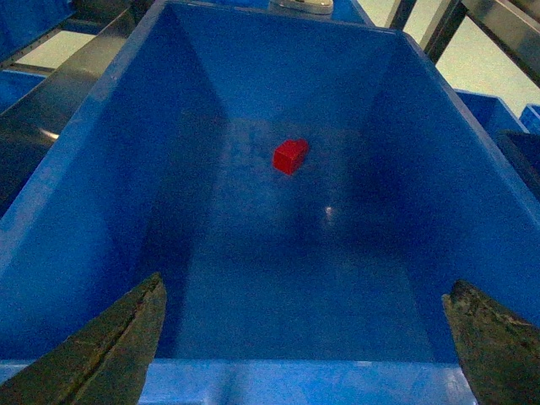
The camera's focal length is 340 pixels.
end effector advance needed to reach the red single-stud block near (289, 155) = 37.8 cm
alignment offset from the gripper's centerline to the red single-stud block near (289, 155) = 0.6 cm right and 10.4 cm down
